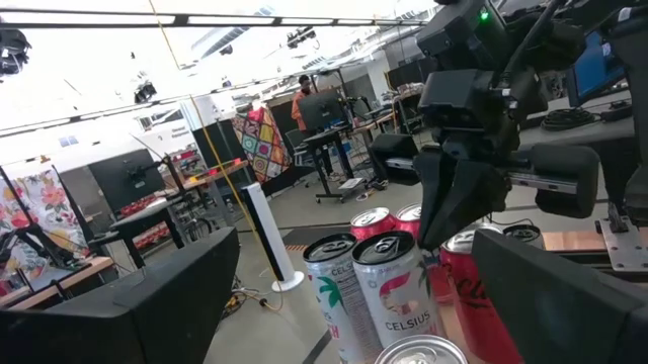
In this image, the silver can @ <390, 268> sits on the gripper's right.
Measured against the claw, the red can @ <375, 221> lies right.
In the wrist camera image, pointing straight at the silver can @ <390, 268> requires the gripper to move down.
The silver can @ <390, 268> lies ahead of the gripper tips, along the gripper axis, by 11.8 cm.
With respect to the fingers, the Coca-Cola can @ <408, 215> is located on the right.
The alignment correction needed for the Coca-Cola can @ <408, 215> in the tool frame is 8.9 cm right and 11.7 cm down.
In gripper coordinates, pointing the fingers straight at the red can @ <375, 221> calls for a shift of 5.1 cm right and 13.5 cm down.
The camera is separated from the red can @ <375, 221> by 42.6 cm.
